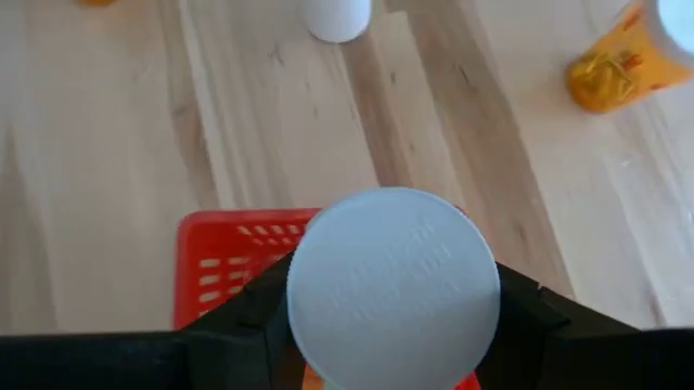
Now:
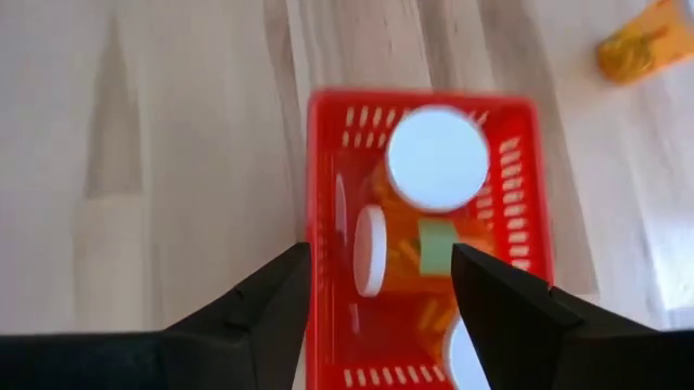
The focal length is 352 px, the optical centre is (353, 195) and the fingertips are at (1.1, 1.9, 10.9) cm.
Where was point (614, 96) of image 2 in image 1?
[594, 124]
